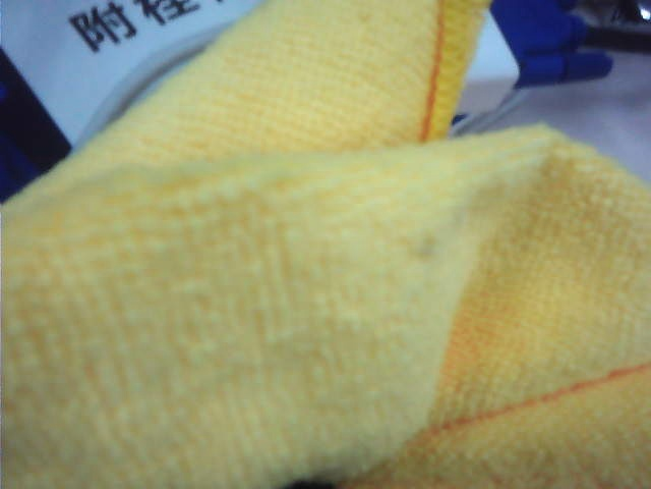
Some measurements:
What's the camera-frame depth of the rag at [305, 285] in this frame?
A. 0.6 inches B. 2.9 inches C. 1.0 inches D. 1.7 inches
B
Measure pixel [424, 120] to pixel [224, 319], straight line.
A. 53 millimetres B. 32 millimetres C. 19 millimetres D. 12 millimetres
A
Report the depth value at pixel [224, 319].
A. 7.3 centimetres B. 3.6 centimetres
A
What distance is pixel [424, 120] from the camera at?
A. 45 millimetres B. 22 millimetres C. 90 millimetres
C
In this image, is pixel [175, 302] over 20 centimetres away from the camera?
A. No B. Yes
A
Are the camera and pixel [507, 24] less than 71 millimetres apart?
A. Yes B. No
B
